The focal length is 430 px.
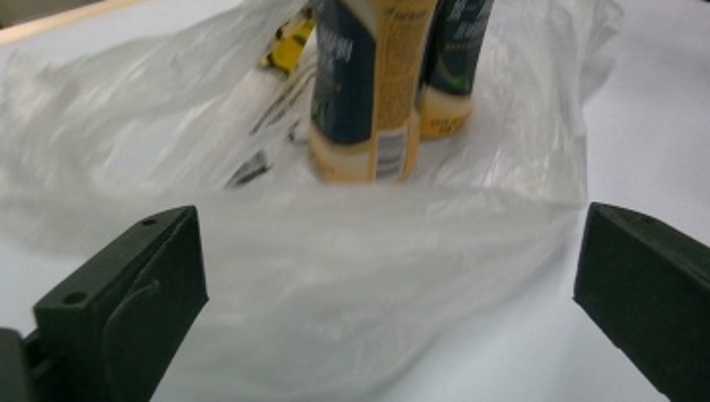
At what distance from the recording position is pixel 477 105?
0.287 meters

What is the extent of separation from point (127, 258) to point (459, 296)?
156 millimetres

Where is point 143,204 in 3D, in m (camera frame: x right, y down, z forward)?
(-0.110, 0.002, 0.221)

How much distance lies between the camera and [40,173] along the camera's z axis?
0.231 meters

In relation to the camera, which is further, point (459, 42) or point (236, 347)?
point (459, 42)

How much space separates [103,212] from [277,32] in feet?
0.524

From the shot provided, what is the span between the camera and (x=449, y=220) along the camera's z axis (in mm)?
225

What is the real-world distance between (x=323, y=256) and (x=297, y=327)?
3.7 cm

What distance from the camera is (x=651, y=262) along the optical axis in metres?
0.076

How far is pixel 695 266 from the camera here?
70 mm

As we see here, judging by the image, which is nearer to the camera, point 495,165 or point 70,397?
point 70,397

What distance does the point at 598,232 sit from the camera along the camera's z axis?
0.091 m

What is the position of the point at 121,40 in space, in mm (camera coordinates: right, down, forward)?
(-182, -125, 329)

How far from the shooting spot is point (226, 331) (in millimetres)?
177

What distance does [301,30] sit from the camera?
290 mm

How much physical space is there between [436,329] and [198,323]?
0.331ft

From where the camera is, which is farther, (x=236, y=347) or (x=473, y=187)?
(x=473, y=187)

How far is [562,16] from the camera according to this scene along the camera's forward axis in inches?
15.16

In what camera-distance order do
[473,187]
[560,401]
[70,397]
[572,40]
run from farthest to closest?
[572,40]
[473,187]
[560,401]
[70,397]

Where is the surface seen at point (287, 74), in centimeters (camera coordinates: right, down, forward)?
(-4.4, -8.3, 28.1)

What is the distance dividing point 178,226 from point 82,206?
0.169 meters

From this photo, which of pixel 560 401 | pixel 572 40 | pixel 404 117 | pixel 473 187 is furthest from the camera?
pixel 572 40

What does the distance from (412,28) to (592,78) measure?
0.746 feet
